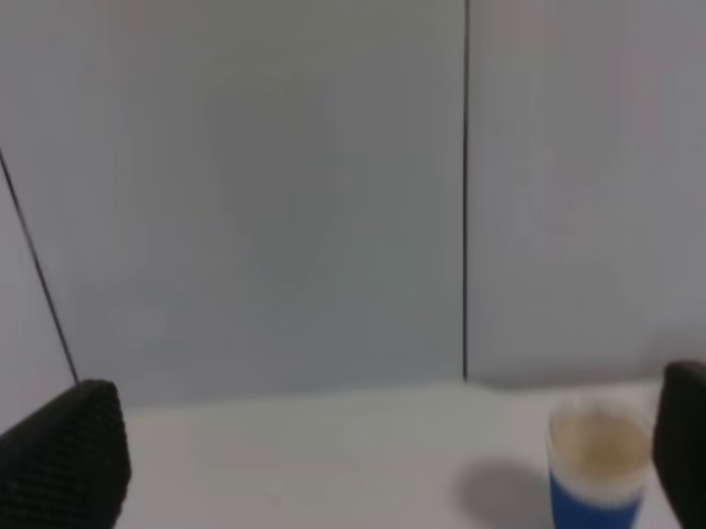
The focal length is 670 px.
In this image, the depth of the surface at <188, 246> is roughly 597 mm.
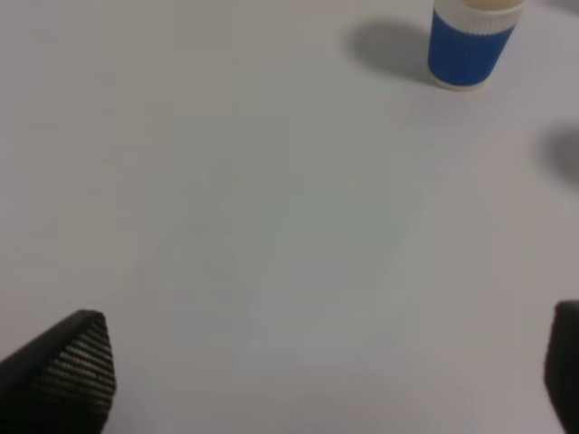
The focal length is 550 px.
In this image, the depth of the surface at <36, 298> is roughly 349 mm.
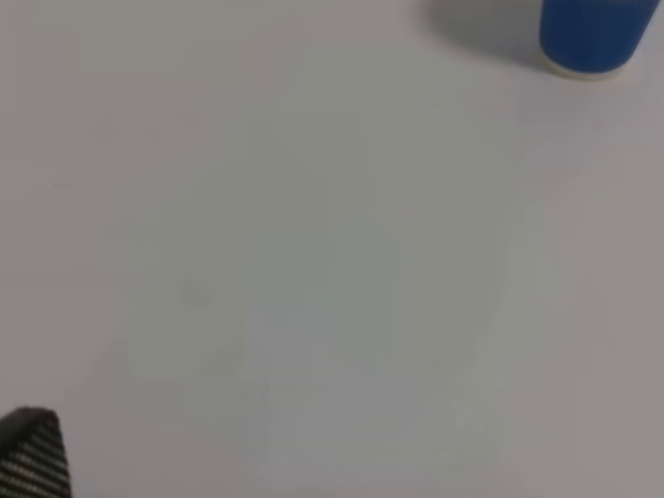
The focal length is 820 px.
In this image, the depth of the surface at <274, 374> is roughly 346 mm.
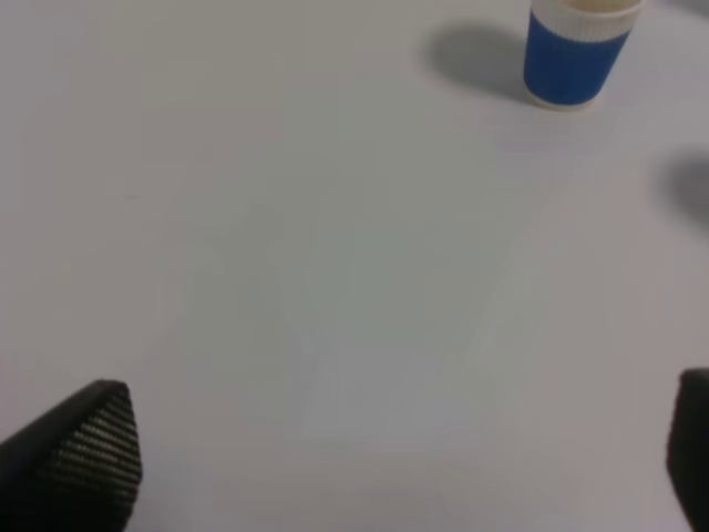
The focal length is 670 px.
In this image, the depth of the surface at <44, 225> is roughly 413 mm.
